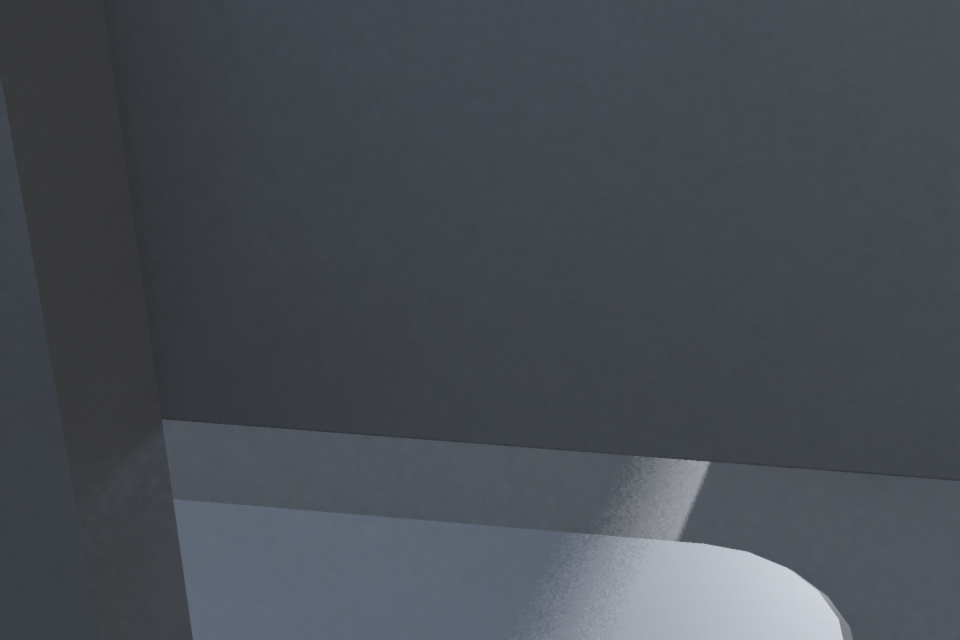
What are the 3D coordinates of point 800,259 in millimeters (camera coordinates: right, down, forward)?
(32, -6, 191)

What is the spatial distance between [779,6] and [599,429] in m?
0.052

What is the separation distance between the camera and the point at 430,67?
7.36 inches

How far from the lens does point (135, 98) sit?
0.194 m

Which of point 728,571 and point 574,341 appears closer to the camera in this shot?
point 574,341

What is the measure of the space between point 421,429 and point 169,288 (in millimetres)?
31

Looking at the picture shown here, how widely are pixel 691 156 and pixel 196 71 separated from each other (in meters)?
0.050

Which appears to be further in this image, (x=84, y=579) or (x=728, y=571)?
(x=728, y=571)

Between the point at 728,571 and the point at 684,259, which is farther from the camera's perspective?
the point at 728,571

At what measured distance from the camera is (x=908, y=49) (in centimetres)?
17.8

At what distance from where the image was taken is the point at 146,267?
0.673 ft

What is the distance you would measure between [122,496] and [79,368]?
2.0 cm

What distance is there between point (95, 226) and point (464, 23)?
0.042 meters

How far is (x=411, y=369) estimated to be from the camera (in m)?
0.206

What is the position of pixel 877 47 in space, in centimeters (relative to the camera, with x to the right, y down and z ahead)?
(3.7, -2.5, 17.8)

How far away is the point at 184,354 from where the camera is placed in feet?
0.690

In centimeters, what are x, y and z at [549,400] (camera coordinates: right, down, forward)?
(0.7, 0.9, 20.5)

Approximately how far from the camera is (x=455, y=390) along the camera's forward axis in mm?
207

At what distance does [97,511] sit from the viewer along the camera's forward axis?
0.195m

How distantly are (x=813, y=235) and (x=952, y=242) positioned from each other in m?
0.013

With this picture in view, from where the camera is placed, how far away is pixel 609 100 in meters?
0.185
